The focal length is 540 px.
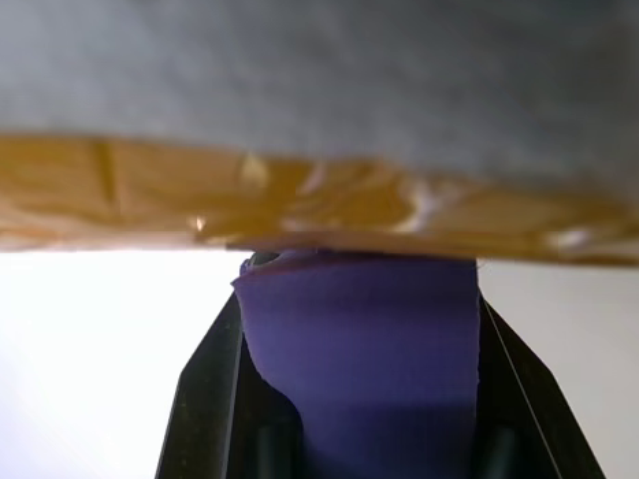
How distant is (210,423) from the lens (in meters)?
0.062

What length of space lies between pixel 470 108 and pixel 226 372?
4.2cm

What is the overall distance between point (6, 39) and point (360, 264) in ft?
0.149

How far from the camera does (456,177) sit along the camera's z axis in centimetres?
6.7

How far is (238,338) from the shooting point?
0.231ft

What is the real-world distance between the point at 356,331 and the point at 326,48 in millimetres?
31

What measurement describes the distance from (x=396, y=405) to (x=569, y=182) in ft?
0.127

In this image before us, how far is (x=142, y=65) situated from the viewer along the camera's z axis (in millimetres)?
56

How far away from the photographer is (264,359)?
65 millimetres

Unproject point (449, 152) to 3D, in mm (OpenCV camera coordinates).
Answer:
(15, -10, 64)

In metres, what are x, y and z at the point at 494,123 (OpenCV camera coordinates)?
(0.020, -0.013, 0.061)

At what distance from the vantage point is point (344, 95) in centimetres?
5.7

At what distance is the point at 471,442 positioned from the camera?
6.7 centimetres

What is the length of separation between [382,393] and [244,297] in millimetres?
20

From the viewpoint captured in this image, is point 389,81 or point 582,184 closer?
point 389,81

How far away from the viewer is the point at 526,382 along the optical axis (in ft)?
0.224

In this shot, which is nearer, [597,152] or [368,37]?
[368,37]

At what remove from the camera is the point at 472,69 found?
5.4 centimetres

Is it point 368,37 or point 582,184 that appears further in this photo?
point 582,184

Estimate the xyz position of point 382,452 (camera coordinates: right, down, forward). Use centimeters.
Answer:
(0.8, 2.6, 6.7)
